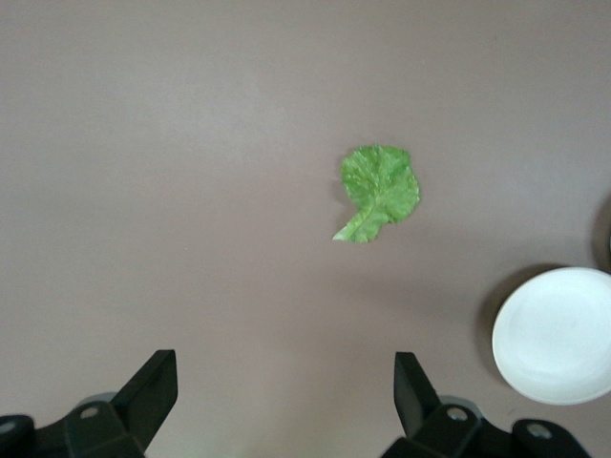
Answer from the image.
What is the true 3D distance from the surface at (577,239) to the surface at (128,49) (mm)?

754 millimetres.

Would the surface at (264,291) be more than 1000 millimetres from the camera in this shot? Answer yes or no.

No.

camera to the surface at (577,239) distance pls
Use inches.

22.5 inches.

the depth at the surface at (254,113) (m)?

0.568 metres.

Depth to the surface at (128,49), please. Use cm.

56.4 centimetres.

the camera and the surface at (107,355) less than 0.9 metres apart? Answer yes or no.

Yes.

